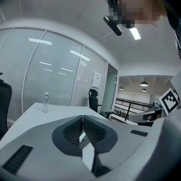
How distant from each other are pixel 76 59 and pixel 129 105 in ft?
8.818

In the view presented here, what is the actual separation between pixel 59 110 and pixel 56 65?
2.991 feet

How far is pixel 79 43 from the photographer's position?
116.8 cm

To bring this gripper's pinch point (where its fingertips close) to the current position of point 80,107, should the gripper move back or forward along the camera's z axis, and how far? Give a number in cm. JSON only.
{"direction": "forward", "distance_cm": 88.2}

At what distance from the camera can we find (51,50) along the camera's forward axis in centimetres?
80.0

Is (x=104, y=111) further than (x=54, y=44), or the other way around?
(x=104, y=111)

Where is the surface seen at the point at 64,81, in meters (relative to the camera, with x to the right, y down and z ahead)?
(-0.565, -0.192, 1.070)

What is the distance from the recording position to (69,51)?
104.7 cm

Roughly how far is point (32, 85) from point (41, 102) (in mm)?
383

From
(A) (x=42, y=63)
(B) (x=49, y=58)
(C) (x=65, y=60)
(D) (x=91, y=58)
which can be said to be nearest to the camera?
(A) (x=42, y=63)

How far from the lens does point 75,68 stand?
120.2 cm

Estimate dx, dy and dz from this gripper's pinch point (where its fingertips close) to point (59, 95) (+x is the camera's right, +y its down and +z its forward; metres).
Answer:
(-0.654, 0.054, 0.917)

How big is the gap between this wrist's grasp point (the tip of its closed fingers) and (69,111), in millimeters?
706

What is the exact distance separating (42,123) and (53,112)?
24.6cm

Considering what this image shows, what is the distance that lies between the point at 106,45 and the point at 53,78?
8.078 feet

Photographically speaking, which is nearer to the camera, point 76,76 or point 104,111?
point 76,76

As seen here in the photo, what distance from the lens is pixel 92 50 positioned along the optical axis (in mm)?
1456

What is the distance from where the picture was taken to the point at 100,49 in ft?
5.575

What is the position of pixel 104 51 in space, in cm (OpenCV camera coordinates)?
(58.9, -150.8, 182.4)

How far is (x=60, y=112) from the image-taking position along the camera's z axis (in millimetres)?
585

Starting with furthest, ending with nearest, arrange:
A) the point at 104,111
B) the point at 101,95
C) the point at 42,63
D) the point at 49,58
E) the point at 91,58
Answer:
the point at 104,111 → the point at 101,95 → the point at 91,58 → the point at 49,58 → the point at 42,63

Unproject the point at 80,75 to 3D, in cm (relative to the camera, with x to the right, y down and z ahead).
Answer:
(-24.9, -37.2, 129.5)

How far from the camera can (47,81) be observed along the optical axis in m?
0.850

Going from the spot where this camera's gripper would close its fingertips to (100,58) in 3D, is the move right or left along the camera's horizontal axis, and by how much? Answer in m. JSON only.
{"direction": "right", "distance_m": 0.369}

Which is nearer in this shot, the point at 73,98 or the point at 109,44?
the point at 73,98

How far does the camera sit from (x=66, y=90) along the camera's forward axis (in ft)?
3.642

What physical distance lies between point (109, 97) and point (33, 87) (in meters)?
2.721
